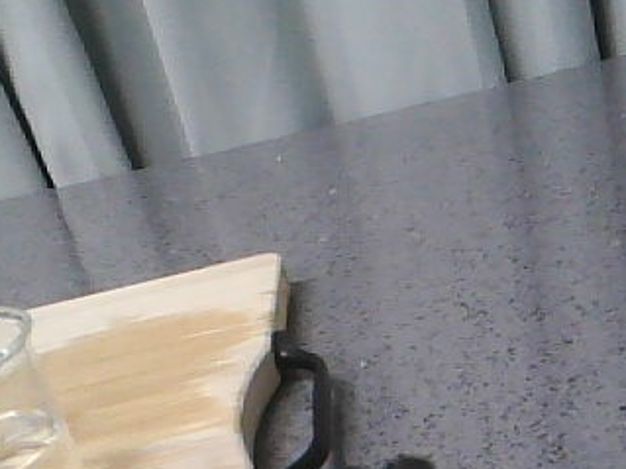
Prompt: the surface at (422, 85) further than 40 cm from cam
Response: yes

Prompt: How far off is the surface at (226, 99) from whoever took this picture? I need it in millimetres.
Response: The depth is 733 mm.

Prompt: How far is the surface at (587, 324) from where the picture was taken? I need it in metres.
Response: 0.336 m or so.

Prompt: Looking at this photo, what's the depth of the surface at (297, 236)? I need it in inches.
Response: Depth: 20.1 in.

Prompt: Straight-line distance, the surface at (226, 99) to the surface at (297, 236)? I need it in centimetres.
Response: It comes to 25.1 cm.

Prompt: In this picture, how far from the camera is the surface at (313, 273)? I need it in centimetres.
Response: Close to 45.5 cm.

